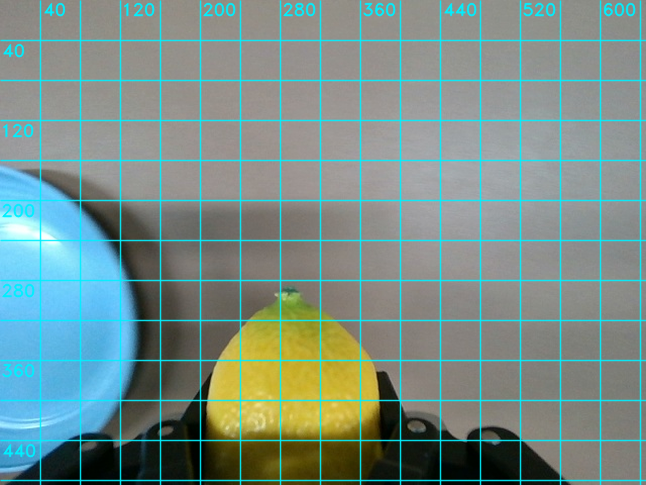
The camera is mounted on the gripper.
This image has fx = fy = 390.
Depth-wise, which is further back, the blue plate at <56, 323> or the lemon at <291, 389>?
The blue plate
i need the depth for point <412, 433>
~4.3 in
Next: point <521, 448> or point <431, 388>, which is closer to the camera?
Point <521, 448>
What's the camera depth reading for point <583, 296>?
~9.4 in
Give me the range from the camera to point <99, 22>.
~9.4 in
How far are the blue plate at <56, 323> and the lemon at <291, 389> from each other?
~8.8 in
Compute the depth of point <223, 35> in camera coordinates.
~9.2 in
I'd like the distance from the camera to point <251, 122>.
~9.4 in
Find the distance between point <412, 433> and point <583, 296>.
~7.5 in
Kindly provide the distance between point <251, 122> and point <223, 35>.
~2.1 in
